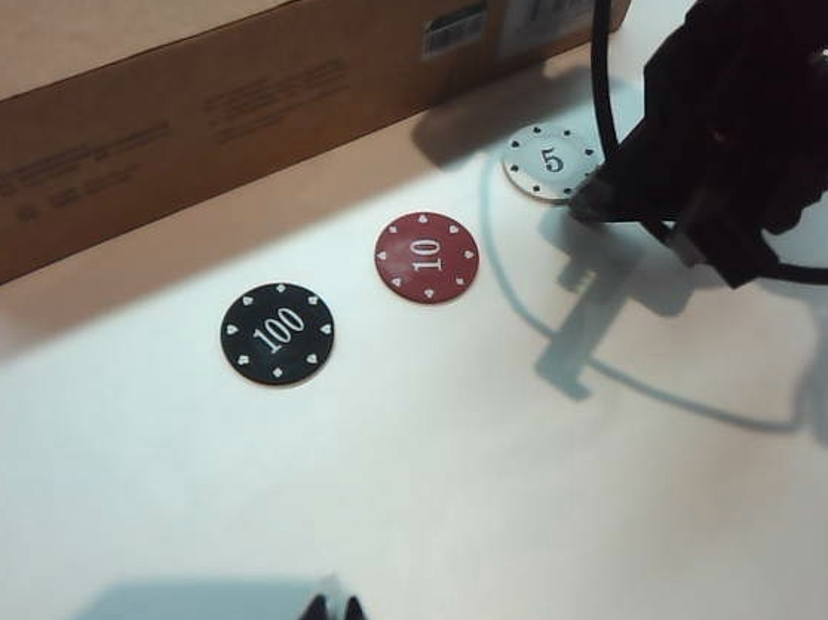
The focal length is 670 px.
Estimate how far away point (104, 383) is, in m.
0.220
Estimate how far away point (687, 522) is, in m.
0.212
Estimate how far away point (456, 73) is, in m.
0.272
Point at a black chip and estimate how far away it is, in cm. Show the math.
Location: (275, 334)
Opposite edges: (220, 334), (333, 334)
Span in the image = 333 - 220 = 113 px
Real span ≈ 3.8 cm
Distance = focal length × real span / span in the image = 670 × 3.8 / 113 = 22.5 cm
